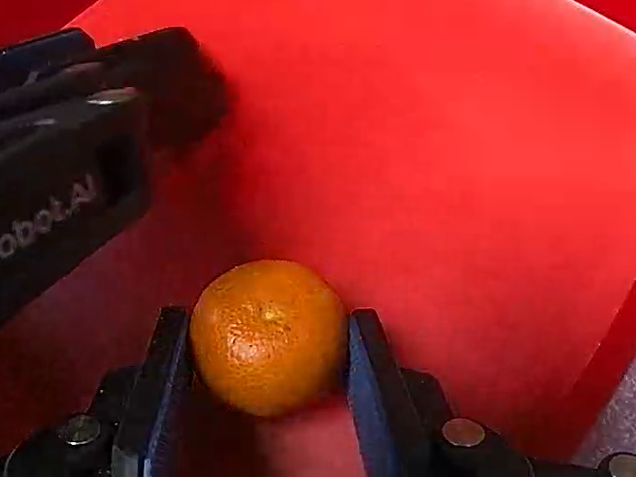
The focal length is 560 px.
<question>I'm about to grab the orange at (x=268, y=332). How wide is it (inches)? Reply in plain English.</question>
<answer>Width-wise, the orange at (x=268, y=332) comes in at 1.3 in.</answer>
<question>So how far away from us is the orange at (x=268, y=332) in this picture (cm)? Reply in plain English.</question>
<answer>The distance between the lens and the orange at (x=268, y=332) is 10.6 cm.</answer>
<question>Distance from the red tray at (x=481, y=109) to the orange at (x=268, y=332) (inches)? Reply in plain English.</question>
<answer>The straight-line distance between the orange at (x=268, y=332) and the red tray at (x=481, y=109) is 4.0 in.</answer>
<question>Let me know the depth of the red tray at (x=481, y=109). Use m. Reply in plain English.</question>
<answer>The distance from the camera to the red tray at (x=481, y=109) is 0.164 m.</answer>
